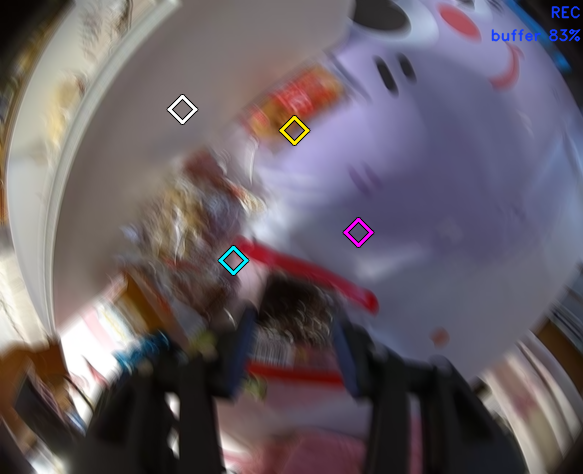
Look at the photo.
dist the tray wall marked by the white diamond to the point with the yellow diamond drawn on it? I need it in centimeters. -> 7.6
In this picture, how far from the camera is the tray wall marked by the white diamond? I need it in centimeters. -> 10.7
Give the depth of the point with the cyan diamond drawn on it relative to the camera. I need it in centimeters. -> 13.0
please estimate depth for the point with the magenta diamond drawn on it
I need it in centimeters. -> 11.3
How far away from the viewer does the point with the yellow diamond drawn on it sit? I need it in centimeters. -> 10.3
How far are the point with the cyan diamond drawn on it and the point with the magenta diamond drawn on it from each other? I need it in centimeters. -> 7.2
